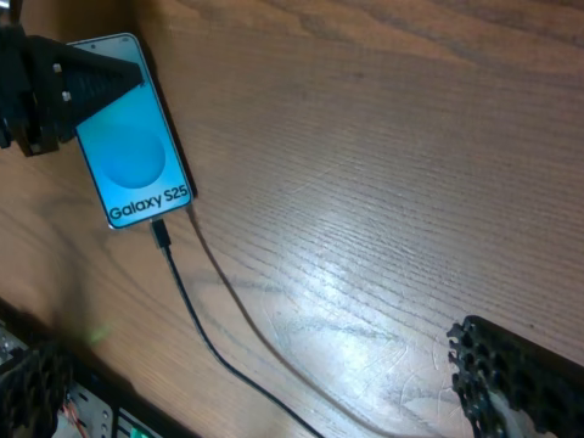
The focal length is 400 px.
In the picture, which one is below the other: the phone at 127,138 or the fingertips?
the fingertips

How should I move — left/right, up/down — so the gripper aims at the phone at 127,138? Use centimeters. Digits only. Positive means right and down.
-9.2, 0.0

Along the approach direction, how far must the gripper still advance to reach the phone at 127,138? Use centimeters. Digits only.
23.1

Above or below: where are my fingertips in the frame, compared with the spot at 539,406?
above

